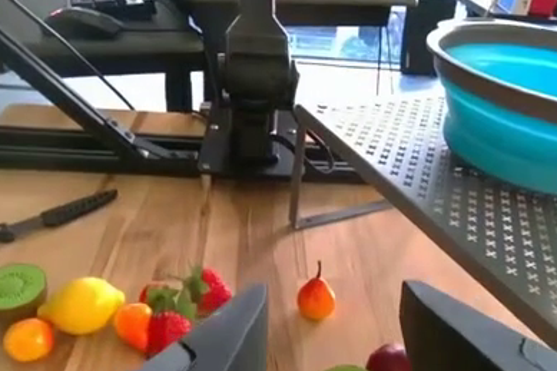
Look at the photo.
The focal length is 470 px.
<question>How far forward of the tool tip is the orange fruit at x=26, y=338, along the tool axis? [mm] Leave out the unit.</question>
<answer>175</answer>
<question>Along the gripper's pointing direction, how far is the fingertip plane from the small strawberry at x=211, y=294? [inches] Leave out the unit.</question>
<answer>9.4</answer>
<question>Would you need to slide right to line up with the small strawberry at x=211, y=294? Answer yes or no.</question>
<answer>no</answer>
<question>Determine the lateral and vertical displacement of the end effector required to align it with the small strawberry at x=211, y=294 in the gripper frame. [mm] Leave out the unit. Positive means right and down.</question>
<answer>(-82, 137)</answer>
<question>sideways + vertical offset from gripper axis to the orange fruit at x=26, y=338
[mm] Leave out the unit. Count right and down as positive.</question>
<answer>(-201, 137)</answer>
